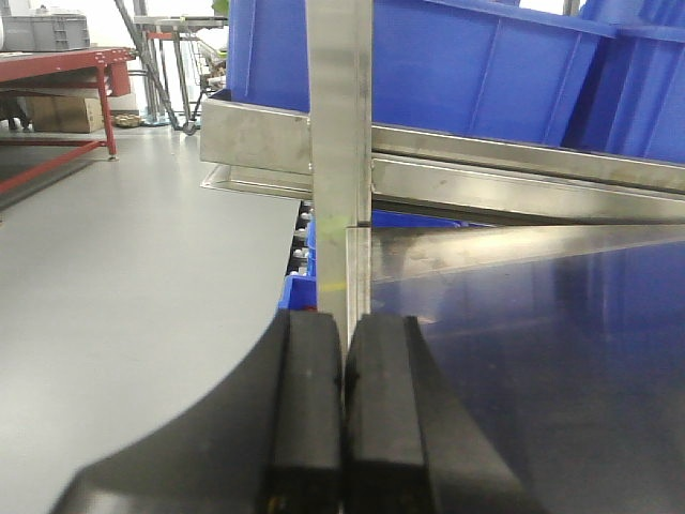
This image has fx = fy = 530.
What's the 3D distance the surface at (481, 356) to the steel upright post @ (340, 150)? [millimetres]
That's roughly 258 millimetres.
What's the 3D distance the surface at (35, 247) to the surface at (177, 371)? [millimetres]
That's roughly 1385 millimetres.
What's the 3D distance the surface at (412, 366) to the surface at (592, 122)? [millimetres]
That's roughly 716 millimetres.
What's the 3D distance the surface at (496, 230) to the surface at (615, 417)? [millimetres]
That's roughly 417 millimetres.
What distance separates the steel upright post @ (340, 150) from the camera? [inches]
The camera is 20.8 inches from the steel upright post @ (340, 150).
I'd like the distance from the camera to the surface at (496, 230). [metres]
Looks like 0.705 metres.
